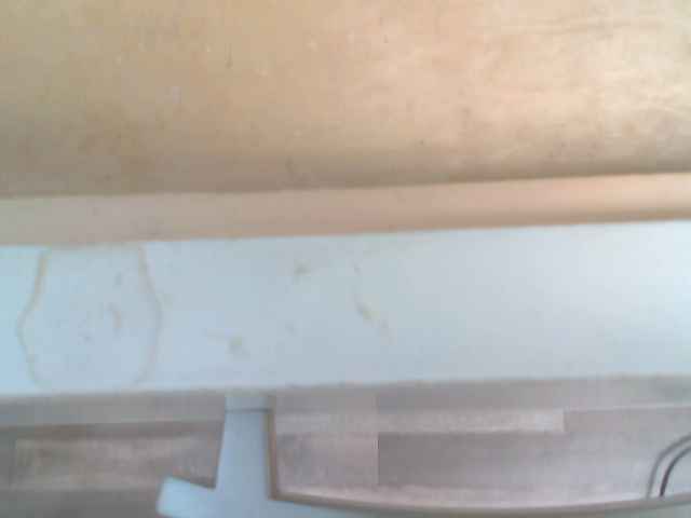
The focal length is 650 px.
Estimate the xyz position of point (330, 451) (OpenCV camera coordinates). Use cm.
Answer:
(-2.1, 26.2, 86.8)

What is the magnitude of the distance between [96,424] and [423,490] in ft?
1.459

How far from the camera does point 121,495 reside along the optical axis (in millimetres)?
867

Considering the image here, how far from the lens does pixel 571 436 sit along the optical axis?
0.860 metres

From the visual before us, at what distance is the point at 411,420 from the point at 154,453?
13.57 inches

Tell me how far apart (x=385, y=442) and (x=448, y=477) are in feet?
0.298

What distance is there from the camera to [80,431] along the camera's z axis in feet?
2.918

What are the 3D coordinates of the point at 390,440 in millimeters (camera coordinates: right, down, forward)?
(58, 247, 868)

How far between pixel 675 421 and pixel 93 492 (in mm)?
766

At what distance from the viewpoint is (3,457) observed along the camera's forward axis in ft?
2.906

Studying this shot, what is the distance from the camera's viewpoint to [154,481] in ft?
2.853

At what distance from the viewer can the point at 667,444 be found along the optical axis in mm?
853

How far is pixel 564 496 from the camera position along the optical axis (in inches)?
33.19

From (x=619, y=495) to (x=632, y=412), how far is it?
0.348 feet

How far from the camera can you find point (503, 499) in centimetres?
84.5

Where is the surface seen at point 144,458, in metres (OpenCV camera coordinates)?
(-0.269, 0.272, 0.877)

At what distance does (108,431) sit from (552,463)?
1.928ft

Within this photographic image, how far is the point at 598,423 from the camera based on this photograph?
33.94 inches
